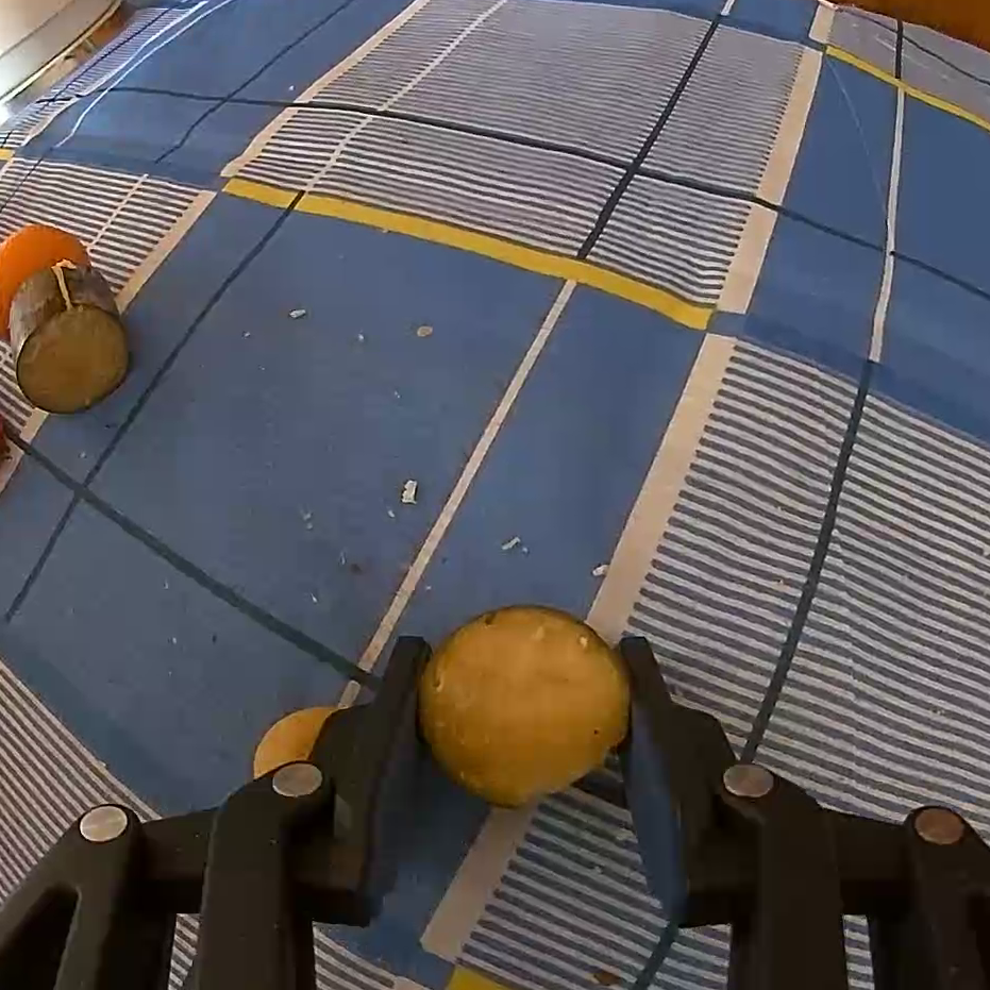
### how wide would u say the yellow fruit is
(Unit: cm) Roughly is fine. Return JSON.
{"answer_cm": 3}

### In this picture, how far from the camera is the bench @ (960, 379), in cm? Roughly is fine. Return JSON.
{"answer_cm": 14}

### Estimate depth: the yellow fruit. (Unit: cm) Roughly is fine. Return JSON.
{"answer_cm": 10}

